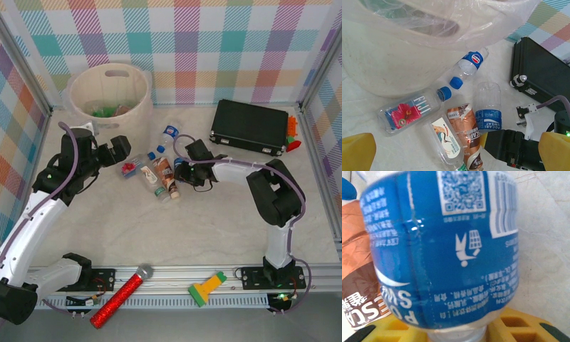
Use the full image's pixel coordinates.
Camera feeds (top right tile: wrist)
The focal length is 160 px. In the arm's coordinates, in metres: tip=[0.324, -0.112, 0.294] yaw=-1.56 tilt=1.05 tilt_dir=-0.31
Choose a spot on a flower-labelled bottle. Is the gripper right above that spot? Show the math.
Flower-labelled bottle: pixel (407, 112)
Where the gripper would land: (386, 162)
Offset right in the picture: about 0.016 m
Offset up in the picture: about 0.081 m
Picture right, in the arm's axes = (cos(yaw), sin(yaw)) = (cos(-1.56), sin(-1.56)) = (0.011, -1.000)
Picture up, in the arm's axes = (-sin(yaw), cos(yaw)) = (1.000, 0.011)
Move = offset right * picture right + offset up * picture up = 0.016 * (0.011, -1.000) + 0.081 * (1.000, 0.011) = (0.081, -0.015) m
Goal = tip + move = (0.324, -0.112) + (0.081, -0.015) = (0.405, -0.127) m
Length of the move = sqrt(0.081^2 + (-0.015)^2) = 0.082 m
Lined up (within 0.02 m)? 0.082 >= 0.02, so no
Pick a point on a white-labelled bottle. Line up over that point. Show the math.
White-labelled bottle: pixel (447, 146)
Where the gripper would land: (386, 162)
Offset right in the picture: about 0.095 m
Offset up in the picture: about 0.026 m
Picture right, in the arm's axes = (cos(yaw), sin(yaw)) = (cos(-1.56), sin(-1.56)) = (0.011, -1.000)
Picture up, in the arm's axes = (-sin(yaw), cos(yaw)) = (1.000, 0.011)
Move = offset right * picture right + offset up * picture up = 0.095 * (0.011, -1.000) + 0.026 * (1.000, 0.011) = (0.027, -0.095) m
Goal = tip + move = (0.324, -0.112) + (0.027, -0.095) = (0.351, -0.207) m
Length of the move = sqrt(0.027^2 + (-0.095)^2) = 0.099 m
Lined up to begin with (within 0.02 m)? 0.099 >= 0.02, so no
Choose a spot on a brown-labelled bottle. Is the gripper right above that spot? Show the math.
Brown-labelled bottle: pixel (466, 129)
Where the gripper would land: (386, 162)
Offset right in the picture: about 0.139 m
Offset up in the picture: about 0.062 m
Picture right, in the arm's axes = (cos(yaw), sin(yaw)) = (cos(-1.56), sin(-1.56)) = (0.011, -1.000)
Picture up, in the arm's axes = (-sin(yaw), cos(yaw)) = (1.000, 0.011)
Move = offset right * picture right + offset up * picture up = 0.139 * (0.011, -1.000) + 0.062 * (1.000, 0.011) = (0.064, -0.138) m
Goal = tip + move = (0.324, -0.112) + (0.064, -0.138) = (0.388, -0.250) m
Length of the move = sqrt(0.064^2 + (-0.138)^2) = 0.152 m
Lined up (within 0.02 m)? 0.152 >= 0.02, so no
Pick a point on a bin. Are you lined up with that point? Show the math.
Bin: pixel (387, 62)
Where the gripper would land: (386, 162)
Offset right in the picture: about -0.042 m
Offset up in the picture: about 0.105 m
Picture right, in the arm's axes = (cos(yaw), sin(yaw)) = (cos(-1.56), sin(-1.56)) = (0.011, -1.000)
Picture up, in the arm's axes = (-sin(yaw), cos(yaw)) = (1.000, 0.011)
Move = offset right * picture right + offset up * picture up = -0.042 * (0.011, -1.000) + 0.105 * (1.000, 0.011) = (0.105, 0.043) m
Goal = tip + move = (0.324, -0.112) + (0.105, 0.043) = (0.429, -0.069) m
Length of the move = sqrt(0.105^2 + 0.043^2) = 0.113 m
Lined up (within 0.02 m)? 0.113 >= 0.02, so no
